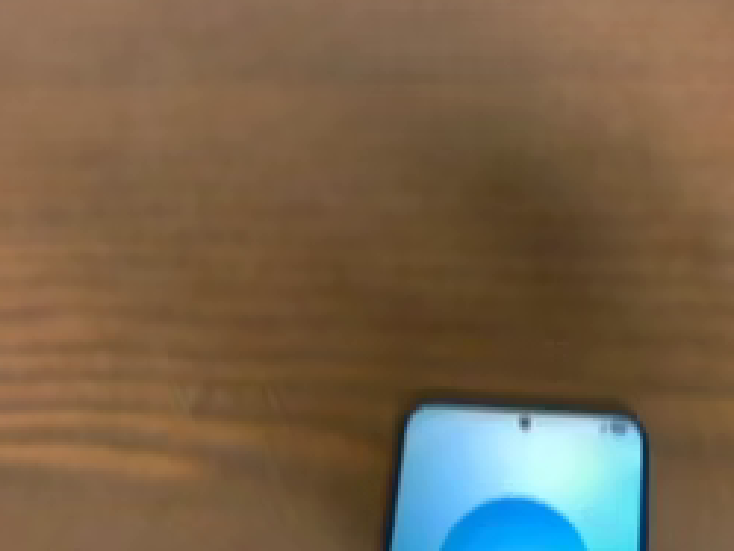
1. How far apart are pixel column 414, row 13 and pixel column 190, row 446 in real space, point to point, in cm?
That's roughly 17.6cm.
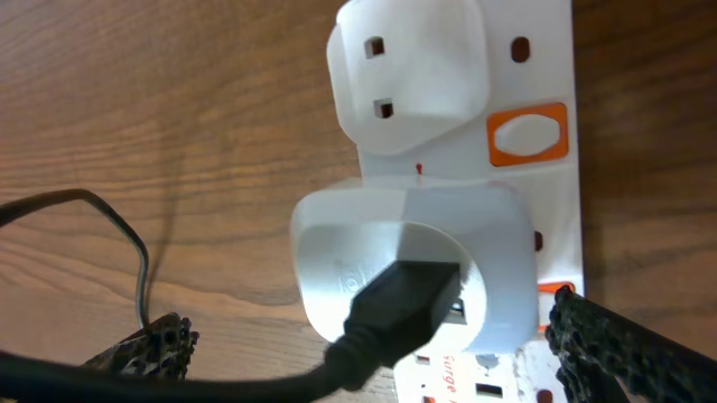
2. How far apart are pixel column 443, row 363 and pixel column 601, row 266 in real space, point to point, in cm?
That's roughly 6.4cm.
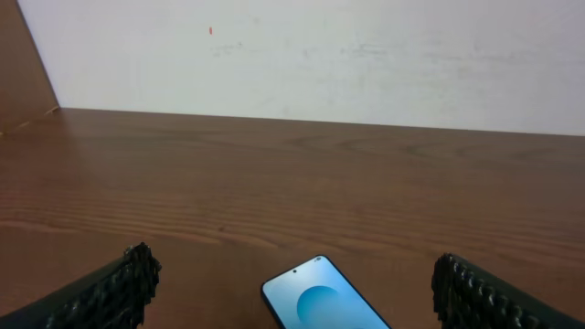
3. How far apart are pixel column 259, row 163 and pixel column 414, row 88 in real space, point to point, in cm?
That's roughly 34.2cm.
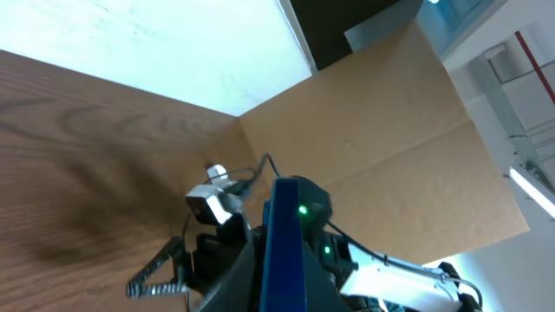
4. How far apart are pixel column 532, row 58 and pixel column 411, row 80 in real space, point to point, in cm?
That's roughly 232.1cm.
